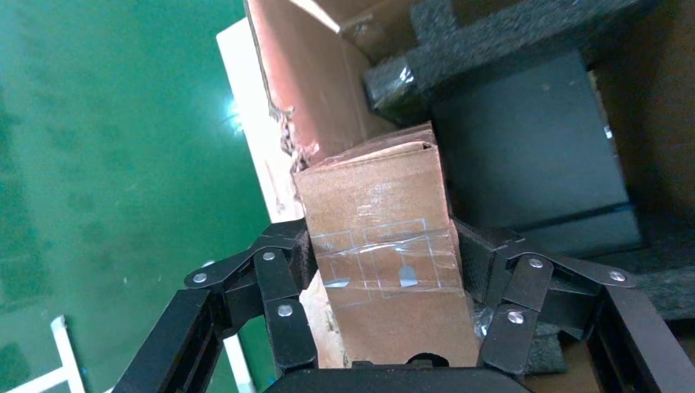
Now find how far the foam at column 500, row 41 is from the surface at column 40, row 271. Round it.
About 78 cm apart.

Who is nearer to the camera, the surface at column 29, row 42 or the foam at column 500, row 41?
Going with the foam at column 500, row 41.

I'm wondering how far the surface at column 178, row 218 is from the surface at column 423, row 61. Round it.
They're about 39 cm apart.

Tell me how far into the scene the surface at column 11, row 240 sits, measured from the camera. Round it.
62 cm from the camera.

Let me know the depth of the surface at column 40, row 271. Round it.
About 61 cm from the camera.

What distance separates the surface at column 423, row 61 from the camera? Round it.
Roughly 35 cm.

